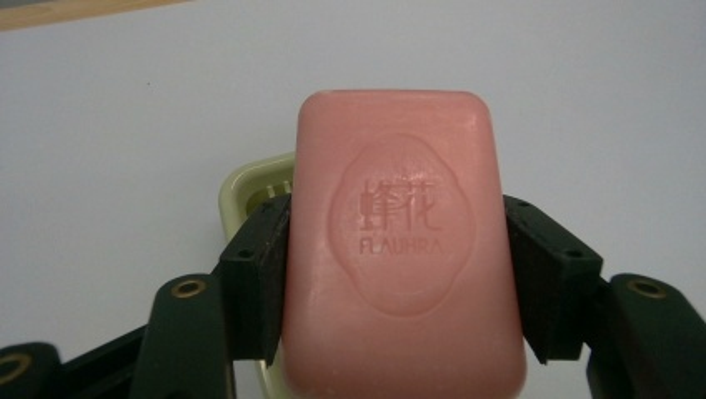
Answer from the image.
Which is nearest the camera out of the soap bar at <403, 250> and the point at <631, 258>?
soap bar at <403, 250>
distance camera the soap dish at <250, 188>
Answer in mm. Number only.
179
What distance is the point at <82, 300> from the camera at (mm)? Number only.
172
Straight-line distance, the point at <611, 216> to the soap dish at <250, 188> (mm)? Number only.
205
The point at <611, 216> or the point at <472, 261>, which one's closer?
point at <472, 261>
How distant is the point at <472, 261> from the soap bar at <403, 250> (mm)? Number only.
14
